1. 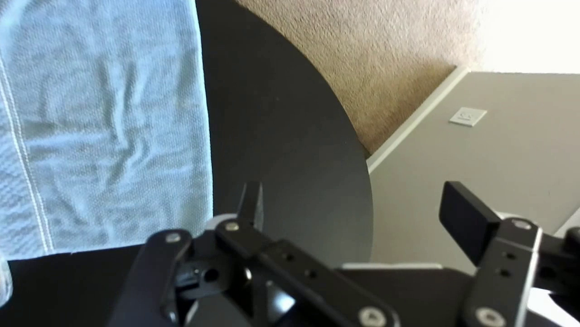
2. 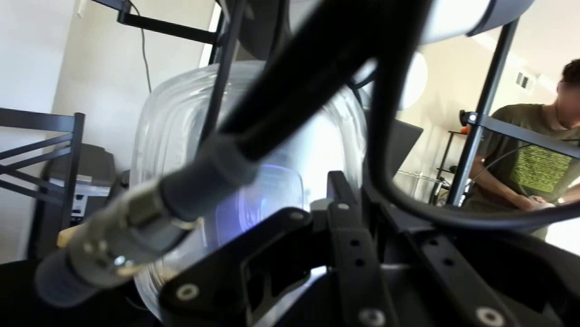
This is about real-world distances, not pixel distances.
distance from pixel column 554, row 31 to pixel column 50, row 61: 413 cm.
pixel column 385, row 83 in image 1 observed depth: 148 cm.
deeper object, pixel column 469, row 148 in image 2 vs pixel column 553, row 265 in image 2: Pixel column 469, row 148 in image 2.
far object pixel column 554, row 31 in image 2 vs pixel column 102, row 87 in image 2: Pixel column 554, row 31 in image 2.
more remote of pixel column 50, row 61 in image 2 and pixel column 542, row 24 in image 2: Pixel column 542, row 24 in image 2.
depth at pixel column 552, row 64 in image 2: 352 cm.
